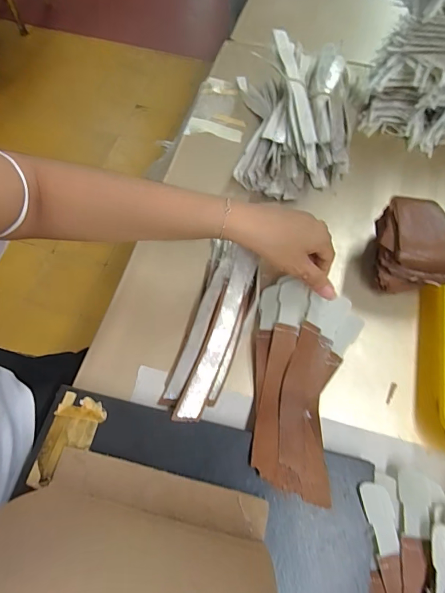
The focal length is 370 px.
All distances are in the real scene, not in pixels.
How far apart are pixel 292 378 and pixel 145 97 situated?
191.6 cm

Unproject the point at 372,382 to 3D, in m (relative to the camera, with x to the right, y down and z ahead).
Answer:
(0.160, 0.093, 0.395)

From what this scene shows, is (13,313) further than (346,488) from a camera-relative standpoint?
Yes

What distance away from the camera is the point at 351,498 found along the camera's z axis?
0.326 metres

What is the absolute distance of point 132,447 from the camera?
0.332m

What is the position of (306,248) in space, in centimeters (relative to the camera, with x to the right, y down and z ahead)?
(8.2, -4.6, 35.8)

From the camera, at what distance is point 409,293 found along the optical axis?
43.4 cm

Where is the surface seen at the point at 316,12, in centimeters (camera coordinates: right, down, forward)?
(18.4, -55.3, 71.9)

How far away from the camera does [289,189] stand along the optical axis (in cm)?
50.1

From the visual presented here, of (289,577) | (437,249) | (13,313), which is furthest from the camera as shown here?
(13,313)

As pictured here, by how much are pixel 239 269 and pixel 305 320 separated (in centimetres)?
8.9

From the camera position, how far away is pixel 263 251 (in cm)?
34.6

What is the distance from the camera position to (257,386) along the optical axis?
1.244ft

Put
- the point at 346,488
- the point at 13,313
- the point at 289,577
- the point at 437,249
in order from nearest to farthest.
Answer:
the point at 289,577, the point at 346,488, the point at 437,249, the point at 13,313

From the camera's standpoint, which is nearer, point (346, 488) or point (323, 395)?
point (346, 488)

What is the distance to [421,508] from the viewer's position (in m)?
0.318

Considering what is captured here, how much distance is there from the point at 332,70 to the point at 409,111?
124 mm

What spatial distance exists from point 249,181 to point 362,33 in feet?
1.540

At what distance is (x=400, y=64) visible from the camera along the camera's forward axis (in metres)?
0.486

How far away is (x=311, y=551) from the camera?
0.309 meters

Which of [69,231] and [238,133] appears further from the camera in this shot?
[238,133]

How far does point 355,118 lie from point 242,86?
0.603 ft

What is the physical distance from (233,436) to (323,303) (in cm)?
17.3
